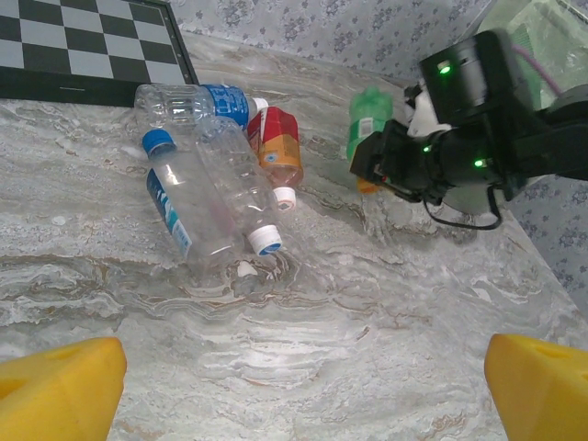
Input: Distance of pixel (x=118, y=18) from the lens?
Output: Pixel (x=118, y=18) sits about 45.1 cm away.
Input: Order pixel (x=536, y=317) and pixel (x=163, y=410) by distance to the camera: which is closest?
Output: I'd say pixel (x=163, y=410).
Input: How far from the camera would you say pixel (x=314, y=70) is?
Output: Estimated at 68.1 cm.
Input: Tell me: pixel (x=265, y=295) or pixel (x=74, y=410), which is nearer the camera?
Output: Closer: pixel (x=74, y=410)
